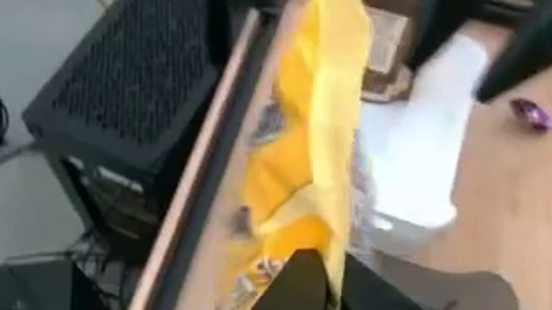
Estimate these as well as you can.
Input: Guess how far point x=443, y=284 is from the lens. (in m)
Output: 0.431 m
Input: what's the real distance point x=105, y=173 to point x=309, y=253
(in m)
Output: 0.845 m
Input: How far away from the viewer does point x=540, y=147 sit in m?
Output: 0.553 m
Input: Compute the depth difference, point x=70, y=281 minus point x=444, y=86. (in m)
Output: 0.272 m
